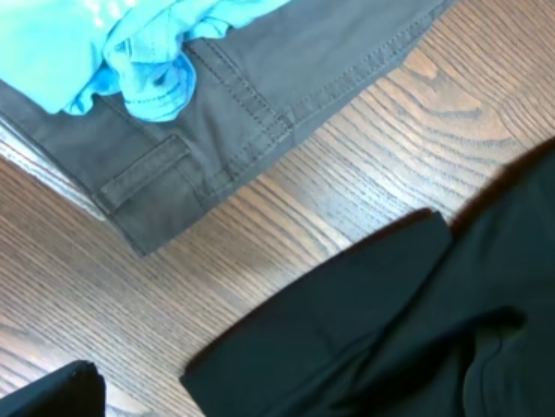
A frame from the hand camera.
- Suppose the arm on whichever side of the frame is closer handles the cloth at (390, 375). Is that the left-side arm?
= no
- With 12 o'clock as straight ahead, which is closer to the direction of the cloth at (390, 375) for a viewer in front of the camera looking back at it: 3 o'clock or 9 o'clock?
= 9 o'clock
